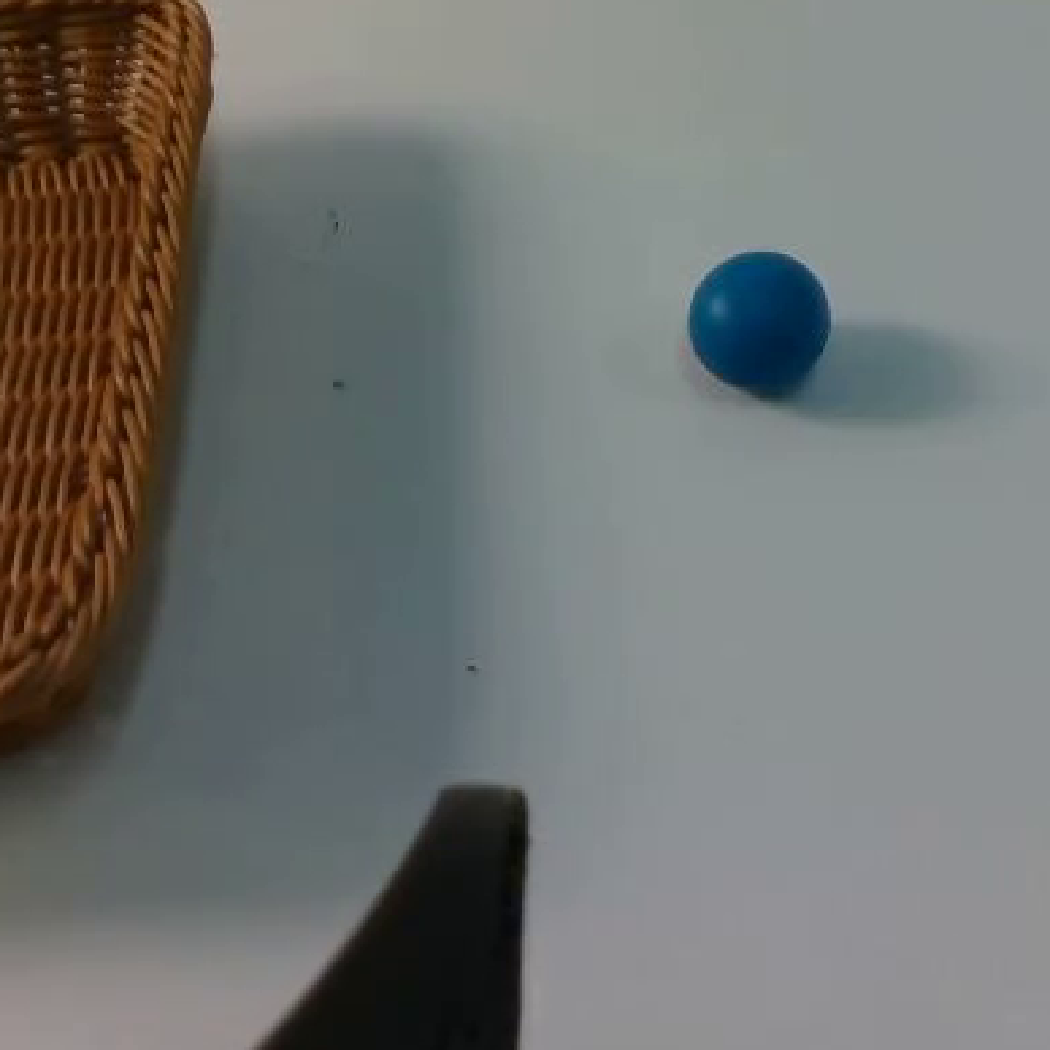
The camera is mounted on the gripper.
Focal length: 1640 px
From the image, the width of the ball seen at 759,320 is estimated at 1.8 inches.
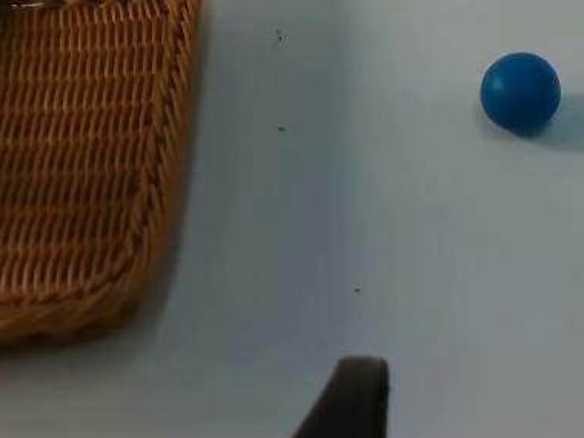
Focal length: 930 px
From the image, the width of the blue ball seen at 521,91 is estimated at 1.8 inches.
